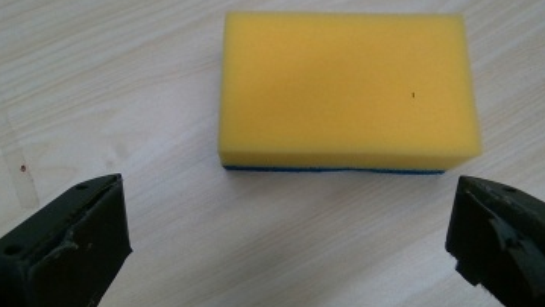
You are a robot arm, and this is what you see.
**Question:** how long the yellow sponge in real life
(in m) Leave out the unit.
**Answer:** 0.107

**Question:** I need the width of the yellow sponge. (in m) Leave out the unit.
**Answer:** 0.071

